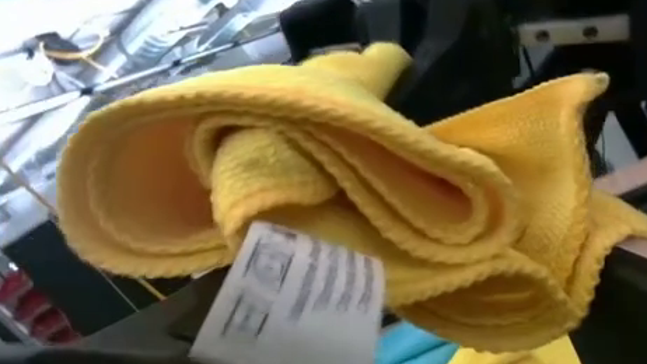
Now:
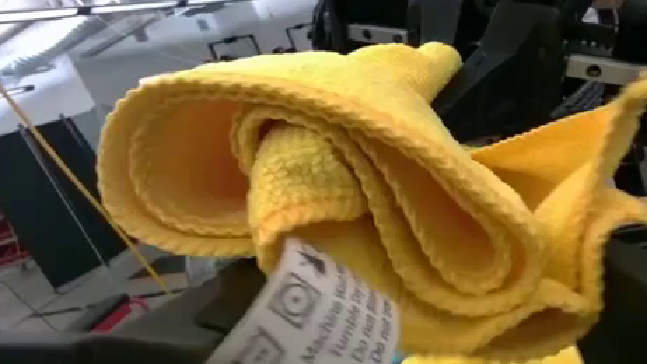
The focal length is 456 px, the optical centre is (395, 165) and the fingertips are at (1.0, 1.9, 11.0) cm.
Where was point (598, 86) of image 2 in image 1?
[553, 50]
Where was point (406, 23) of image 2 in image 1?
[357, 34]
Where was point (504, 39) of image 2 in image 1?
[445, 27]
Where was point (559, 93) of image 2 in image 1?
[515, 65]
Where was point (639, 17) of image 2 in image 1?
out of view
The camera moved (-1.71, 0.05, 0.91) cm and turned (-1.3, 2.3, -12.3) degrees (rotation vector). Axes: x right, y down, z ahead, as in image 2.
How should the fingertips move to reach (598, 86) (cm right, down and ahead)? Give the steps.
Match in image 1: (553, 50)
Lens distortion: small
Corrected for the turn = (553, 50) rotated by (1.3, -2.3, 12.3) degrees = (555, 75)
Shift in x = 555 - 598 = -43 px
Pixels from centre = 555 - 395 = 160 px
Depth = (focal length × move right - pixels from centre × move ahead) / shift = (456 × (-1.71) - 160 × 0.91) / (-43) = (-779.76 - 145.6) / (-43) = -925.36 / (-43) = 21.5 cm
Right of the camera = (x - centre x) × depth / focal length = (598 - 395) × 21.5 / 456 = 9.6 cm
Down from the camera = (y - centre y) × depth / focal length = (86 - 165) × 21.5 / 456 = -3.7 cm
From the fingertips = (right, down, depth) - fingertips = (9.6, -3.7, 21.5) - (1.0, 1.9, 11.0) = (8.6, -5.6, 10.5) cm
Would the fingertips close on that exact spot? no
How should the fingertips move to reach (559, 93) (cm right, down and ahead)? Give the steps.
Match in image 1: (515, 65)
Lens distortion: small
Corrected for the turn = (515, 65) rotated by (1.3, -2.3, 12.3) degrees = (516, 81)
Shift in x = 516 - 559 = -43 px
Pixels from centre = 516 - 395 = 121 px
Depth = (focal length × move right - pixels from centre × move ahead) / shift = (456 × (-1.71) - 121 × 0.91) / (-43) = (-779.76 - 110.11) / (-43) = -889.87 / (-43) = 20.7 cm
Right of the camera = (x - centre x) × depth / focal length = (559 - 395) × 20.7 / 456 = 7.4 cm
Down from the camera = (y - centre y) × depth / focal length = (93 - 165) × 20.7 / 456 = -3.3 cm
From the fingertips = (right, down, depth) - fingertips = (7.4, -3.3, 20.7) - (1.0, 1.9, 11.0) = (6.4, -5.2, 9.7) cm
Would the fingertips close on that exact spot? no
